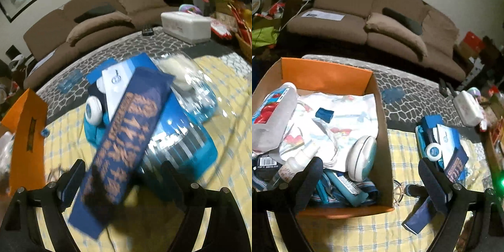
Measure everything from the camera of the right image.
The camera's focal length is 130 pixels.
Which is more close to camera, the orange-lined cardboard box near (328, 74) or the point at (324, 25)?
The orange-lined cardboard box near (328, 74).
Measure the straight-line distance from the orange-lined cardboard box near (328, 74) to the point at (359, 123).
About 15.2 cm apart.
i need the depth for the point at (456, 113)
I'd say 59.2 cm.
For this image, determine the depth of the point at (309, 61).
Somewhere near 24.7 cm.
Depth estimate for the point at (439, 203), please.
Approximately 7.0 cm.
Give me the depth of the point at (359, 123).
Depth: 24.2 cm.
